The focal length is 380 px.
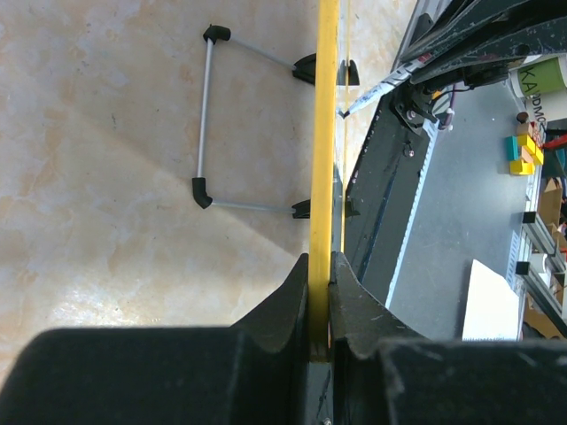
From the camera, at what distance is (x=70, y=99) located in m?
0.265

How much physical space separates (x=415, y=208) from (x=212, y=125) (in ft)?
1.037

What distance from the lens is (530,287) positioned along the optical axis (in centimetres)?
77.5

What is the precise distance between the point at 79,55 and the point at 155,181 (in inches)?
3.81

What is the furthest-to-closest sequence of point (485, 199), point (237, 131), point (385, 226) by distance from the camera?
1. point (485, 199)
2. point (385, 226)
3. point (237, 131)

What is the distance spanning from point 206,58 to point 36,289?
21.4cm

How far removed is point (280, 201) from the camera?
371mm

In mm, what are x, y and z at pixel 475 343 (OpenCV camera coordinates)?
(17, 12, 32)

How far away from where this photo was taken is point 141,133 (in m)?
0.293

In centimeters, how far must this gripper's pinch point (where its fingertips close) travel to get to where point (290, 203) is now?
23.2

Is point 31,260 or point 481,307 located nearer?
point 31,260

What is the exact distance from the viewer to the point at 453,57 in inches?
9.60

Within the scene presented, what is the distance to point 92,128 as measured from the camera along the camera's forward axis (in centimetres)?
27.3

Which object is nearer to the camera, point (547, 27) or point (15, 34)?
point (547, 27)

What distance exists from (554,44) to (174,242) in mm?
281

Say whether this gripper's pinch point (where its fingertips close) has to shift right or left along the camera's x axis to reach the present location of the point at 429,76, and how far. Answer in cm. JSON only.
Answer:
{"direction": "right", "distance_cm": 8.9}

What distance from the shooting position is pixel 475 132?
671mm

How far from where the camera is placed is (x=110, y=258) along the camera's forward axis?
274 millimetres

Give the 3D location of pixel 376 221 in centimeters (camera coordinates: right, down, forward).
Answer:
(11.6, 1.1, 46.5)

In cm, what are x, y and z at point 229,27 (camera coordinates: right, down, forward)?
(-4.7, -16.6, 34.9)

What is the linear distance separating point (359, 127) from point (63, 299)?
34.6cm

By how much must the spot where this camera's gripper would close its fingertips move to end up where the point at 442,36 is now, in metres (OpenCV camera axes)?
(0.088, -0.134, 0.090)

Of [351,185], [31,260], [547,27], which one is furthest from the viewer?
[351,185]

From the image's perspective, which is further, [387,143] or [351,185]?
[387,143]

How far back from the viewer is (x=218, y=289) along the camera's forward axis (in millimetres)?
323

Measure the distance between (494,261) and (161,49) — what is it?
2.160 feet

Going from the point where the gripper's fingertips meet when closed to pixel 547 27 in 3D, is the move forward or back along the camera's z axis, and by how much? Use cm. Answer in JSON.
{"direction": "forward", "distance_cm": 4.5}
